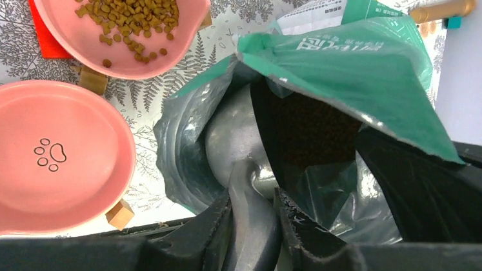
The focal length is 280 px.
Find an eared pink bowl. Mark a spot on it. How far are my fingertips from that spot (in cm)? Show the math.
Where the fingertips would meet: pixel (254, 192), depth ≈ 14.9 cm
Eared pink bowl: pixel (60, 153), depth ≈ 24.9 cm
Ahead = object depth - fingertip depth = 24.9 - 14.9 = 10.0 cm
Right of the fingertips ≈ -17.8 cm
Down from the fingertips ≈ -2.3 cm
Straight-line distance = sqrt(ahead^2 + right^2 + down^2) = sqrt(10.0^2 + (-17.8)^2 + (-2.3)^2) = 20.5 cm
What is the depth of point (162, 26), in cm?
27.9
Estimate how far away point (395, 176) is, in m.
0.13
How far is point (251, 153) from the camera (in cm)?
15.0
